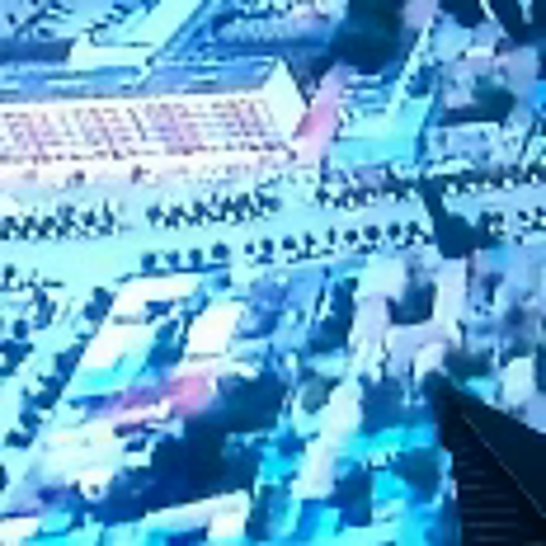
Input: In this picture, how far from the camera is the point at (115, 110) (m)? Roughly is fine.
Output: 0.28 m
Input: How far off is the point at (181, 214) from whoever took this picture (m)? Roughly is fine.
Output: 0.28 m
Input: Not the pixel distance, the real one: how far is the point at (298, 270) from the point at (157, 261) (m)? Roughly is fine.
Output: 0.04 m
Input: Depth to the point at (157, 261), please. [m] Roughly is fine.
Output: 0.28 m
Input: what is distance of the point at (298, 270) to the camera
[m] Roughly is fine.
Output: 0.28 m
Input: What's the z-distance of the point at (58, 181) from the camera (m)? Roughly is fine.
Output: 0.28 m
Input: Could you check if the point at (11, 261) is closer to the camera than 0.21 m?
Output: No
